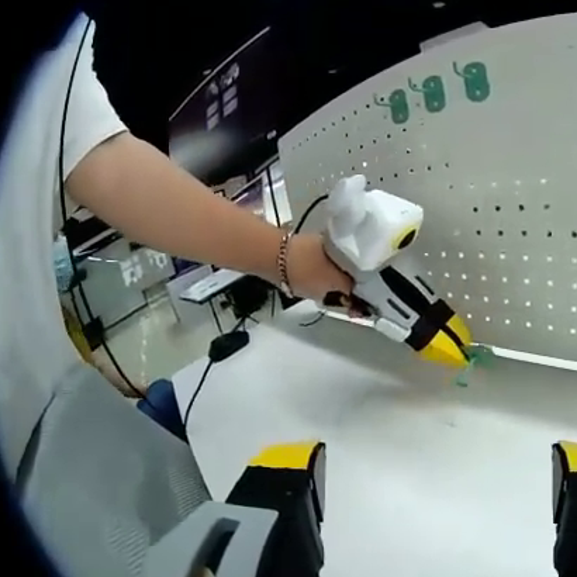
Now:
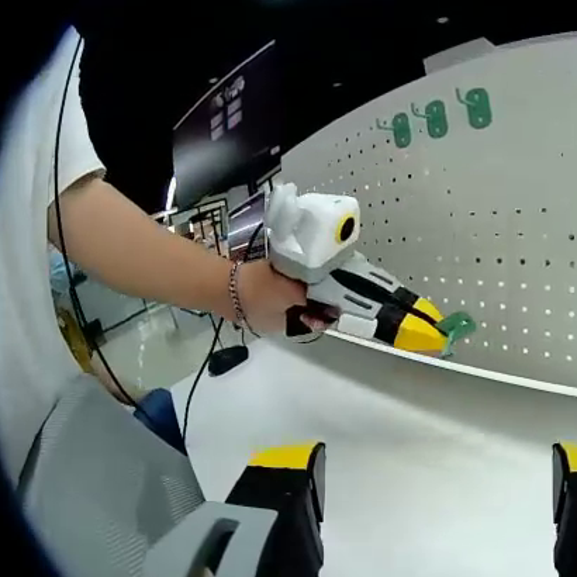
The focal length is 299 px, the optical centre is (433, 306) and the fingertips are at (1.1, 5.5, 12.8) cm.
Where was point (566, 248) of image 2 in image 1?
[568, 218]
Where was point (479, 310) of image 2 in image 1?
[480, 283]
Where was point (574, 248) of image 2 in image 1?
[576, 218]
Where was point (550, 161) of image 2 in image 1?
[550, 131]
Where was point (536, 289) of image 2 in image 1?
[538, 260]
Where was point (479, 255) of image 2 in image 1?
[479, 227]
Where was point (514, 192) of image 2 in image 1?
[514, 162]
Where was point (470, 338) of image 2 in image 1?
[472, 313]
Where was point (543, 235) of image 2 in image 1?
[545, 206]
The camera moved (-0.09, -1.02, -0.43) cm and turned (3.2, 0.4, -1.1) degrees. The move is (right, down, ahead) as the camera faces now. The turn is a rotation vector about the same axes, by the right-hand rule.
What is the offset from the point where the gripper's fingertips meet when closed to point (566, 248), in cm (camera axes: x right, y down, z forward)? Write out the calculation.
In image 1: (568, 218)
Lens distortion: too large to triangulate
Depth by eye ≈ 25.8 cm
Right of the camera ≈ 12.5 cm
Down from the camera ≈ -5.5 cm
From the fingertips = (right, down, depth) − fingertips = (12.5, -5.5, 25.8) − (1.1, 5.5, 12.8) = (11.4, -11.0, 13.0) cm
Is that point where the fingertips would close? no
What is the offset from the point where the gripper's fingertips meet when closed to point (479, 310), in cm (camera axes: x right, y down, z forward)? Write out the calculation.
In image 1: (480, 283)
Lens distortion: small
Corrected for the turn = (480, 283) rotated by (-3.2, -0.4, 1.1) degrees = (478, 301)
Disparity in y = 301 − 310 = -9 px, too small to triangulate
Depth by eye ≈ 34.5 cm
Right of the camera = (x − centre x) × depth ÷ focal length = (479 − 433) × 34.5 ÷ 299 = 5.3 cm
Down from the camera = (y − centre y) × depth ÷ focal length = (310 − 306) × 34.5 ÷ 299 = 0.5 cm
From the fingertips = (right, down, depth) − fingertips = (5.3, 0.5, 34.5) − (1.1, 5.5, 12.8) = (4.2, -5.0, 21.7) cm
Is that point where the fingertips would close? no
